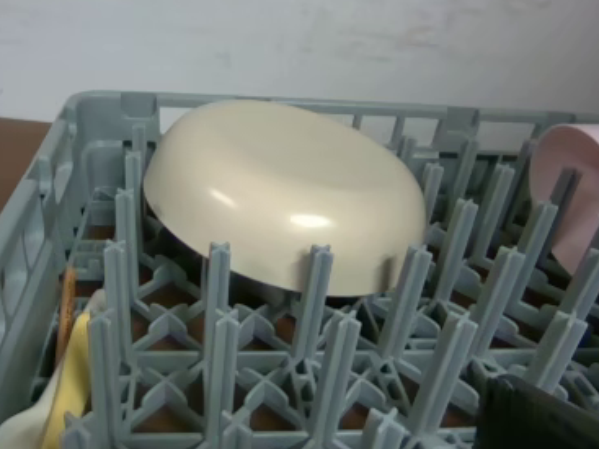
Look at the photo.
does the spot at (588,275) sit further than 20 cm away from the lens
Yep.
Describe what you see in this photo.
A grey plastic dish rack with rows of upright prongs stands in front of a pale wall. A cream bowl rests face down on it, and part of a pink item shows at the right edge. Some slender items, including a yellow one, are at the lower left, and something dark is in the lower right corner.
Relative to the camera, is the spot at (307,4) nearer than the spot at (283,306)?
Nope.
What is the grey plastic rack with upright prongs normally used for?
It is used to hold dishes while they are washed or dried.
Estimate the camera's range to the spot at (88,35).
54.6 cm.
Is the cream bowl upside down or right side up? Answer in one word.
Upside-down
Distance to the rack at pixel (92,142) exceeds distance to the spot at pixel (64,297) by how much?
10.8 cm.
